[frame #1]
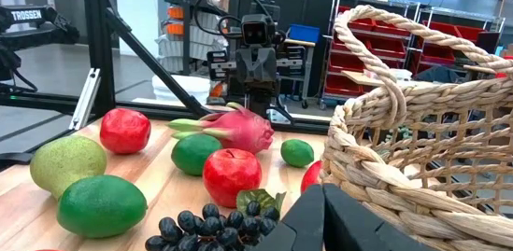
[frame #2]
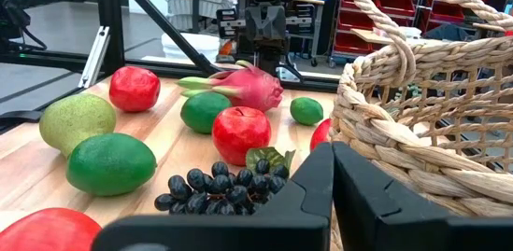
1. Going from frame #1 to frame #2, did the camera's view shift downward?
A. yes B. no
A. yes
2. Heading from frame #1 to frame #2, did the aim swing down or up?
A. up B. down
B. down
